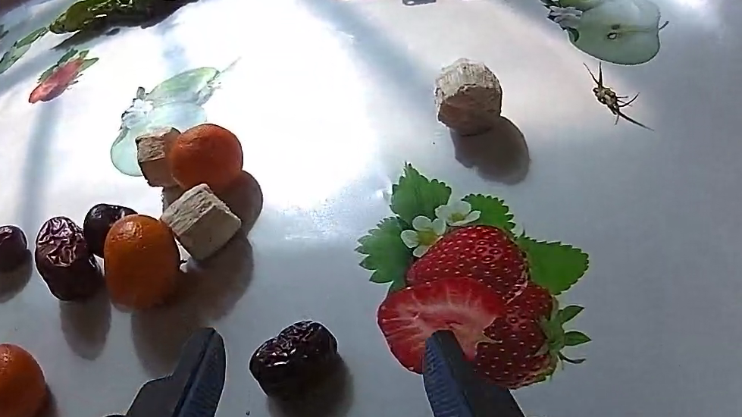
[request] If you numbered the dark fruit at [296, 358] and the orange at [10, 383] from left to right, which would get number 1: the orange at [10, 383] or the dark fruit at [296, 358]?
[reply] The orange.
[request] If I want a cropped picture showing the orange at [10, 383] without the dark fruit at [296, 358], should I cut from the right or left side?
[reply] Right.
